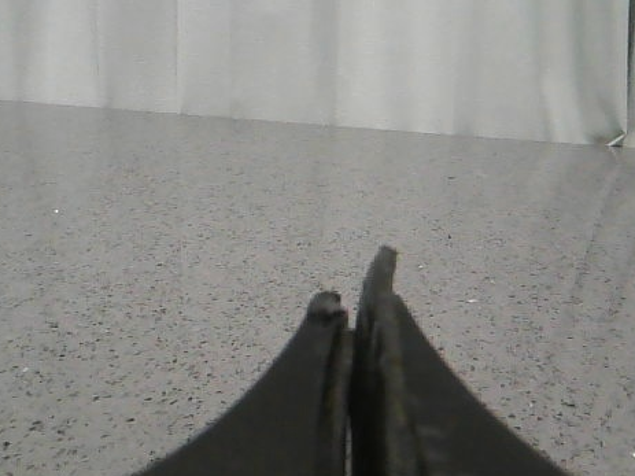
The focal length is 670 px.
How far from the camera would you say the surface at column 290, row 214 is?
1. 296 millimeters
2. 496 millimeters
2

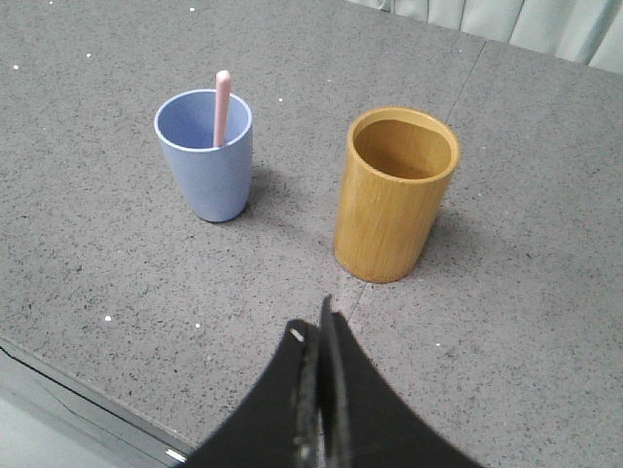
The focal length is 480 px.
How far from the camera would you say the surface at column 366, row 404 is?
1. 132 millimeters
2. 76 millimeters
2

